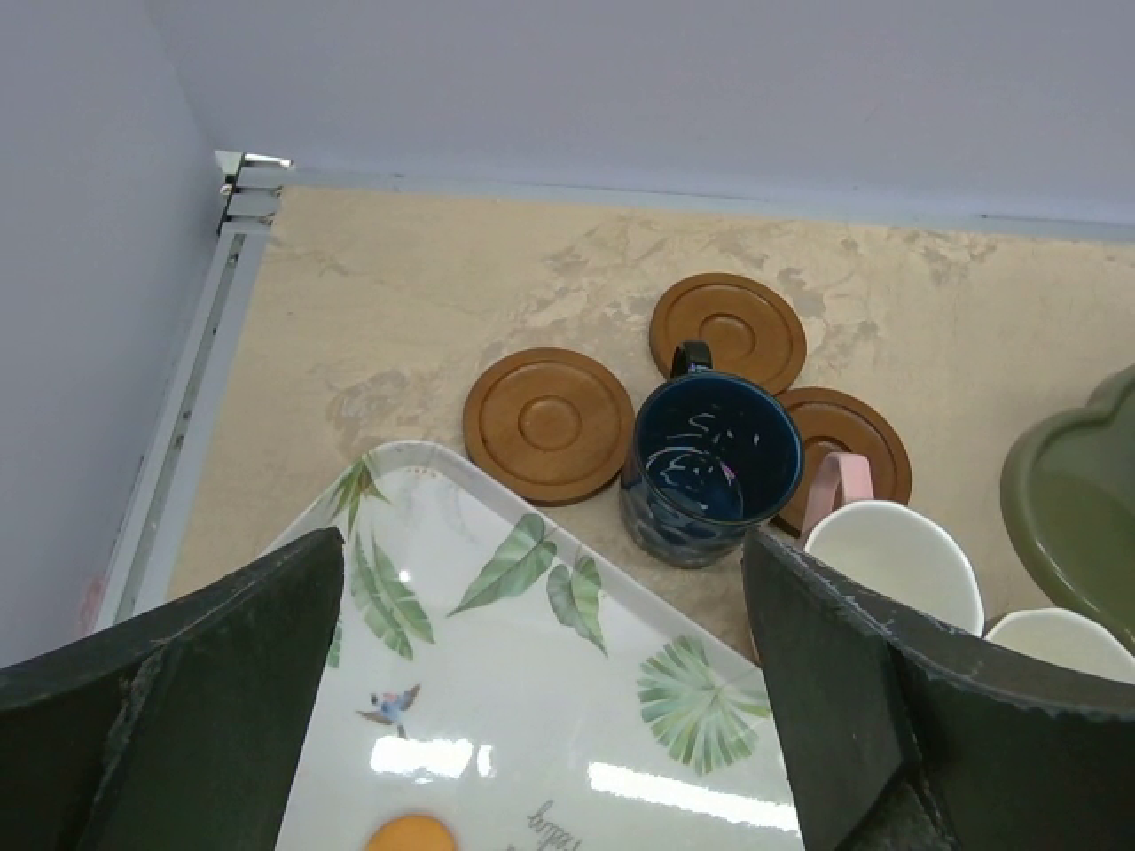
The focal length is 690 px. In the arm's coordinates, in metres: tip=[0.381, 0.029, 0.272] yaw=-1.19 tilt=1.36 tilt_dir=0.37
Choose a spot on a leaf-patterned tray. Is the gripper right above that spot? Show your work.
Leaf-patterned tray: pixel (515, 695)
Going straight down, the gripper lands at: (530, 708)
Error right in the picture ~ -0.007 m
Error up in the picture ~ 0.006 m
Picture right, in the arm's axes = (cos(yaw), sin(yaw)) = (cos(-1.19), sin(-1.19)) = (0.372, -0.928)
Picture up, in the arm's axes = (-sin(yaw), cos(yaw)) = (0.928, 0.372)
Move = error right * picture right + error up * picture up = -0.007 * (0.372, -0.928) + 0.006 * (0.928, 0.372) = (0.003, 0.009) m
New position = tip + move = (0.381, 0.029) + (0.003, 0.009) = (0.384, 0.038) m
Length of the move = sqrt(0.003**2 + 0.009**2) = 0.009 m
Lined up (within 0.02 m)? 0.009 < 0.02, so yes
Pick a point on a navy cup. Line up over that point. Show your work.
Navy cup: pixel (715, 460)
Going straight down, the gripper lands at: (530, 708)
Error right in the picture ~ 0.107 m
Error up in the picture ~ 0.138 m
Picture right, in the arm's axes = (cos(yaw), sin(yaw)) = (cos(-1.19), sin(-1.19)) = (0.372, -0.928)
Picture up, in the arm's axes = (-sin(yaw), cos(yaw)) = (0.928, 0.372)
Move = error right * picture right + error up * picture up = 0.107 * (0.372, -0.928) + 0.138 * (0.928, 0.372) = (0.168, -0.048) m
New position = tip + move = (0.381, 0.029) + (0.168, -0.048) = (0.549, -0.019) m
Length of the move = sqrt(0.168**2 + (-0.048)**2) = 0.175 m
Lined up before moving (within 0.02 m)? 0.175 >= 0.02, so no
